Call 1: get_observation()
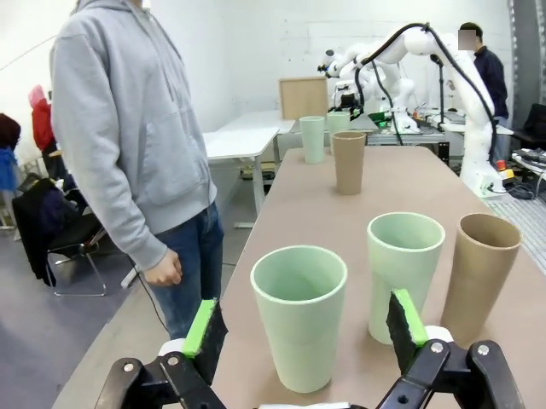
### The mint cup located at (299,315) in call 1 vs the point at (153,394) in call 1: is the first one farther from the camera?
Yes

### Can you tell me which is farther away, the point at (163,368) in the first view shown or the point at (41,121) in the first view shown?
point at (41,121) in the first view shown

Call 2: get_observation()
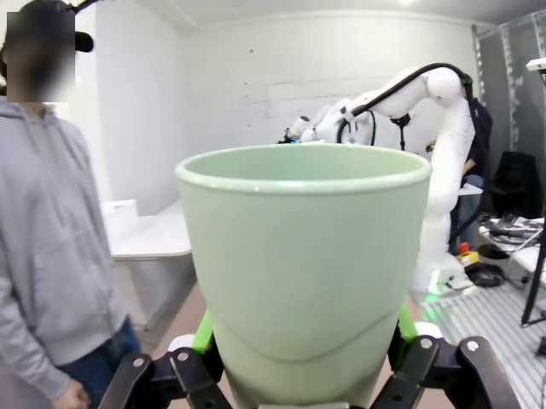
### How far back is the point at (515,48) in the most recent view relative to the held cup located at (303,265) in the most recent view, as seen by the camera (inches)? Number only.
87.2

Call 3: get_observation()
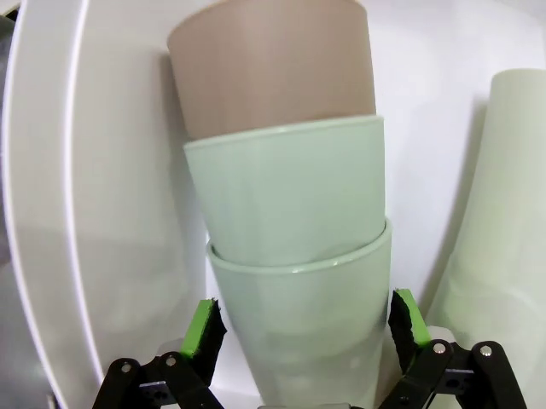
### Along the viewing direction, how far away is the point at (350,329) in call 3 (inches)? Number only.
4.5

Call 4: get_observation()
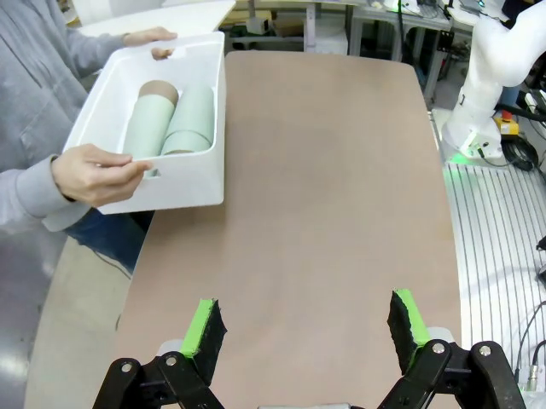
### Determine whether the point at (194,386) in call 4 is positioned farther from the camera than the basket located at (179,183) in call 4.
No

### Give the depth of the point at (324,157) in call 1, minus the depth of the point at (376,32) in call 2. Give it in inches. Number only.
-77.8

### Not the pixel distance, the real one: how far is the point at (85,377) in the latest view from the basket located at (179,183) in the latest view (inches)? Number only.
54.9

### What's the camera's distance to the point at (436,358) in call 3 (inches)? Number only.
3.2

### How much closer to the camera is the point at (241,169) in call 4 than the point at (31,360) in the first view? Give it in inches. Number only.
24.6

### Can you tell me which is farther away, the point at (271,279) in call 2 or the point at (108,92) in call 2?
point at (108,92) in call 2

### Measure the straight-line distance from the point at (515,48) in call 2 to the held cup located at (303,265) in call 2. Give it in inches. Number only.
152.1

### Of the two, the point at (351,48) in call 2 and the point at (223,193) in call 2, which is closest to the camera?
point at (223,193) in call 2

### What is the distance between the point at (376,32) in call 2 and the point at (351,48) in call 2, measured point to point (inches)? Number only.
15.2

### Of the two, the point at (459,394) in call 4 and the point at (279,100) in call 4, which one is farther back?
point at (279,100) in call 4

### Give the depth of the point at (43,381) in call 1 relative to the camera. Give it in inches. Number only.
45.5

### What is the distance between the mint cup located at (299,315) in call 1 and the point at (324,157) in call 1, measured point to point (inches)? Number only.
37.8

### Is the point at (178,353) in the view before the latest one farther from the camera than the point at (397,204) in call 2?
Yes

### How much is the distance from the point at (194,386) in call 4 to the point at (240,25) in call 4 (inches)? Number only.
122.3

